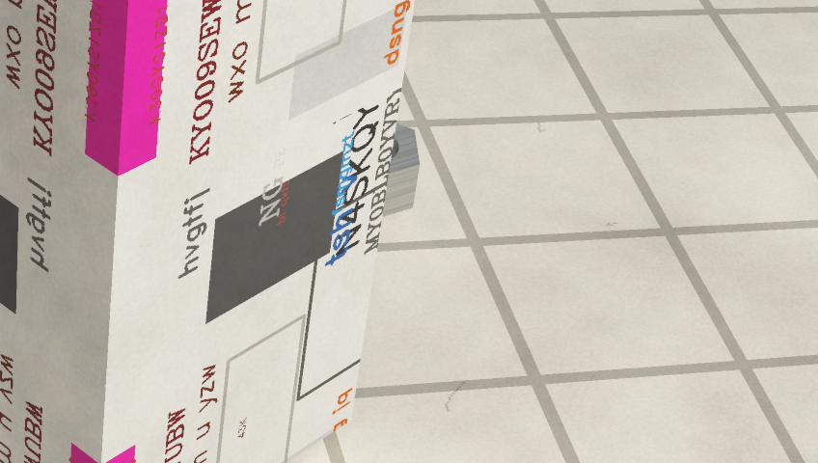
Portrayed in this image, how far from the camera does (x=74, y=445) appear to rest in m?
0.400

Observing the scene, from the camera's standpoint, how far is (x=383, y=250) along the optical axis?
51.6 cm

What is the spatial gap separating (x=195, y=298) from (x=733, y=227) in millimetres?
194

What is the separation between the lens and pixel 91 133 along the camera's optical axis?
357 millimetres

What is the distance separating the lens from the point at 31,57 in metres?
0.360

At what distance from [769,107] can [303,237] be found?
0.218 metres

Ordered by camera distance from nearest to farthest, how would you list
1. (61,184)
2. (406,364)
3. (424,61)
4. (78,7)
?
(78,7), (61,184), (406,364), (424,61)

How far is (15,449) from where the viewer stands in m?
0.415

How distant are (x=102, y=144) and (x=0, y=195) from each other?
36 mm

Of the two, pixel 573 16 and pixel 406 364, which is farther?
pixel 573 16

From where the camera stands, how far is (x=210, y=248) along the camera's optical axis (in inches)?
15.32

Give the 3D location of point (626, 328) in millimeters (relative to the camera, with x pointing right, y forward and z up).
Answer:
(51, 504, -23)

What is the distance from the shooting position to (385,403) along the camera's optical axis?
0.472m

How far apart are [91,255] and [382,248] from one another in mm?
154

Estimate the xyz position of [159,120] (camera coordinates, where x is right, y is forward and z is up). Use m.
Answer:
(-0.042, 0.358, 0.019)

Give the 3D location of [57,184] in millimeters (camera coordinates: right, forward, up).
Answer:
(-61, 370, 8)

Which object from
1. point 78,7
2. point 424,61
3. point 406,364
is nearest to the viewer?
point 78,7

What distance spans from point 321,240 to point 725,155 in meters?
0.183

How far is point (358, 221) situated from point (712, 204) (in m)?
0.153

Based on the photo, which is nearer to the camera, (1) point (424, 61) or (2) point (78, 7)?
(2) point (78, 7)

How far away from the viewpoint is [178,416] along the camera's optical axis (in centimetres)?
40.9

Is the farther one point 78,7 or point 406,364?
point 406,364

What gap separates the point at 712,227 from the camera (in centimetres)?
54.2
